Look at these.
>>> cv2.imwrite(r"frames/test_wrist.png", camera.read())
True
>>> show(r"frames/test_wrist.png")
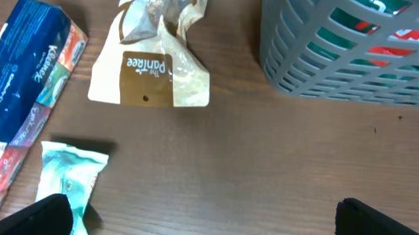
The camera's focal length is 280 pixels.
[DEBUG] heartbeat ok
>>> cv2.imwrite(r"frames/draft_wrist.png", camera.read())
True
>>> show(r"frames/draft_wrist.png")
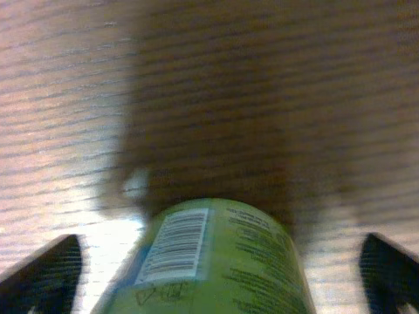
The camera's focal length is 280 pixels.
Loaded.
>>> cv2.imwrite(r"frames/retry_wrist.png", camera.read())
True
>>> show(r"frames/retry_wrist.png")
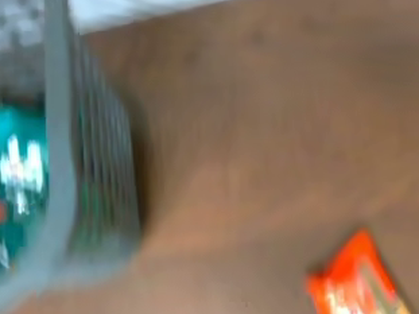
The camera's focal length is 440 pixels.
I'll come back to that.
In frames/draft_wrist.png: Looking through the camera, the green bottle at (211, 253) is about 7.5 cm away.
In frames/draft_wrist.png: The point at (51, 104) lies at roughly 10.4 cm from the camera.
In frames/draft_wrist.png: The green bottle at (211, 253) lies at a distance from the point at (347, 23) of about 7.9 cm.
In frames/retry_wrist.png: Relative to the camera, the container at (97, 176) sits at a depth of 39.2 cm.
